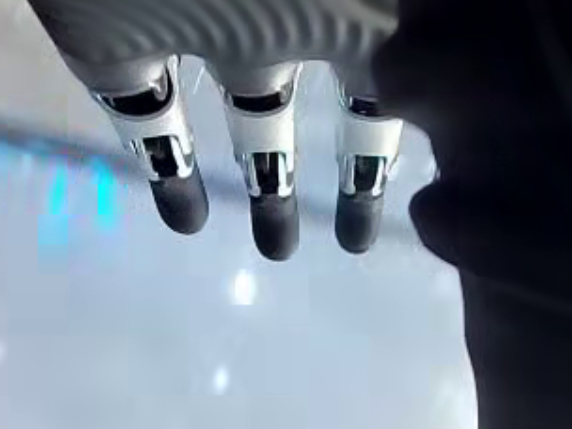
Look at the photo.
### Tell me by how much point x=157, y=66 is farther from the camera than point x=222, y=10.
4.5 cm

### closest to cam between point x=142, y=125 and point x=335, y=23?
point x=335, y=23

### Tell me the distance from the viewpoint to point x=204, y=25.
8.3 cm

